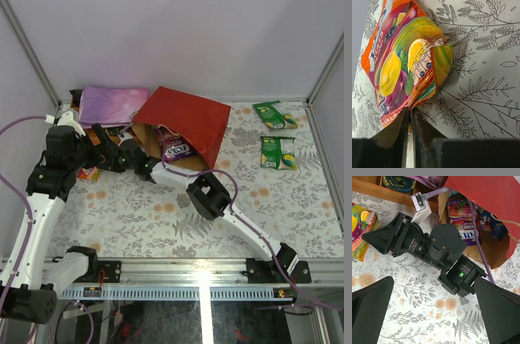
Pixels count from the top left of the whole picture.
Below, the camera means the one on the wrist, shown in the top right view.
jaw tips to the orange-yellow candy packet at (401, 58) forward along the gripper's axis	3 centimeters.
